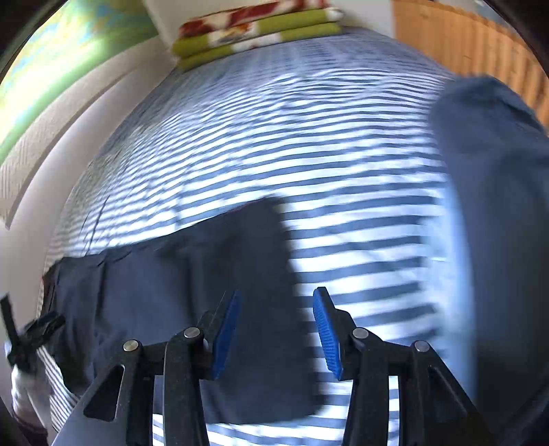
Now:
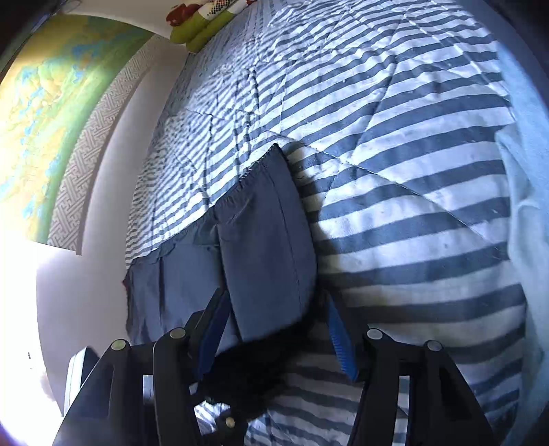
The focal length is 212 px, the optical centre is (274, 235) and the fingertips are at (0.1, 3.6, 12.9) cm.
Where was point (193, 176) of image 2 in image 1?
[162, 194]
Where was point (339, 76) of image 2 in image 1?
[327, 158]
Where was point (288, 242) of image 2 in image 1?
[268, 270]
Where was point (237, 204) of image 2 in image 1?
[217, 233]
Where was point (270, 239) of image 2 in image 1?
[252, 265]
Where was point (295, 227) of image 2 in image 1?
[276, 261]
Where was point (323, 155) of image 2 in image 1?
[303, 213]
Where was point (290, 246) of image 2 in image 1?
[269, 273]
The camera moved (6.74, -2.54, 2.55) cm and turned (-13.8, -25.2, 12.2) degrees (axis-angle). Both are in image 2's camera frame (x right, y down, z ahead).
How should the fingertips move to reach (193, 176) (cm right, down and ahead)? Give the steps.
In image 1: (162, 194)
Lens distortion: too large to triangulate
Depth by eye ≈ 29.3 cm
Right of the camera ≈ -12.1 cm
Down from the camera ≈ -8.8 cm
From the fingertips = (right, down, depth) - fingertips = (-12.1, -8.8, 29.3) - (0.1, 3.6, 12.9) = (-12.2, -12.4, 16.4) cm
Would the fingertips close on that exact spot? no
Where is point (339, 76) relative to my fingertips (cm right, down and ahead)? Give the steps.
In image 1: (327, 158)
Lens distortion: too large to triangulate
Depth by eye ≈ 13.3 cm
Right of the camera ≈ 5.4 cm
Down from the camera ≈ -13.2 cm
From the fingertips = (right, down, depth) - fingertips = (5.4, -13.2, 13.3) - (0.1, 3.6, 12.9) = (5.3, -16.8, 0.4) cm
Would the fingertips close on that exact spot? no
